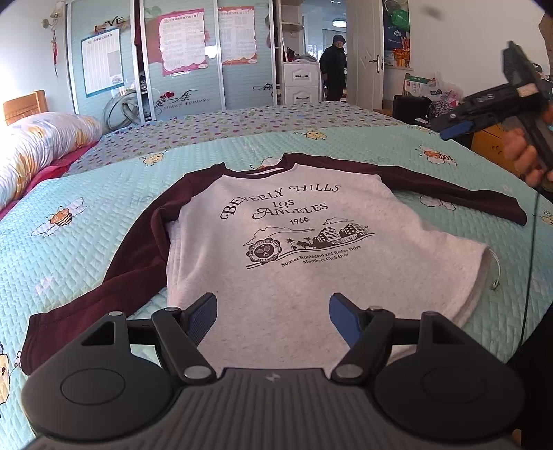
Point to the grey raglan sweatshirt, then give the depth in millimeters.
[300, 242], 357 mm
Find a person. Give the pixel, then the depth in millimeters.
[333, 65], 2938 mm
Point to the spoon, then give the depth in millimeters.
not visible
